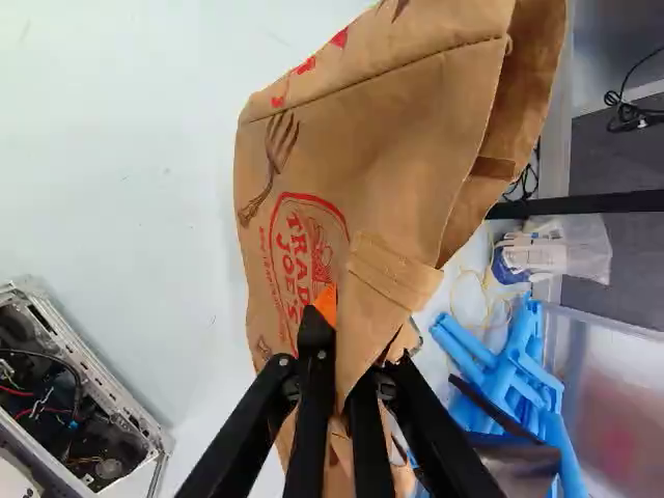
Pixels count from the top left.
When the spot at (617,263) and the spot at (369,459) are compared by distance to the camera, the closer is the spot at (369,459).
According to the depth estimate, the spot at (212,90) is 25.8 inches from the camera.
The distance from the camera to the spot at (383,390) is 4.7 inches.
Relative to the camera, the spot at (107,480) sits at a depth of 21.7 inches.
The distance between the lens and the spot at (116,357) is 25.6 inches.
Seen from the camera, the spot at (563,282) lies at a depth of 44.0 inches.
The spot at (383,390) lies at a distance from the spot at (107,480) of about 33.1 inches.
